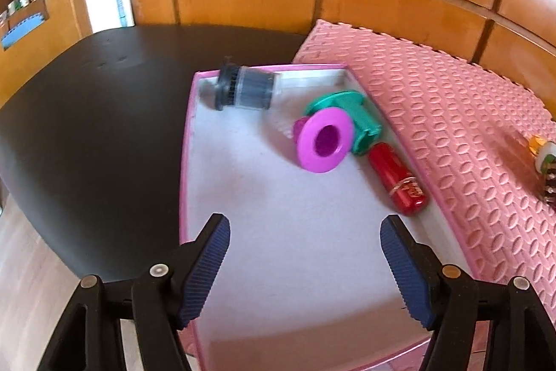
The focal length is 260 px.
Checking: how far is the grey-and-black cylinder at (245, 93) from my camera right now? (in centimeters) about 24.9 centimeters
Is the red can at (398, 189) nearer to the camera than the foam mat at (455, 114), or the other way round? the red can
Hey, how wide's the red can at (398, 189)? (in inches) about 1.0 inches
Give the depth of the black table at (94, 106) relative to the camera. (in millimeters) about 330 millimeters
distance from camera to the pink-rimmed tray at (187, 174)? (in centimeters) about 18.8 centimeters
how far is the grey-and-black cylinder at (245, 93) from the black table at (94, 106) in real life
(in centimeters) about 30.5 centimeters
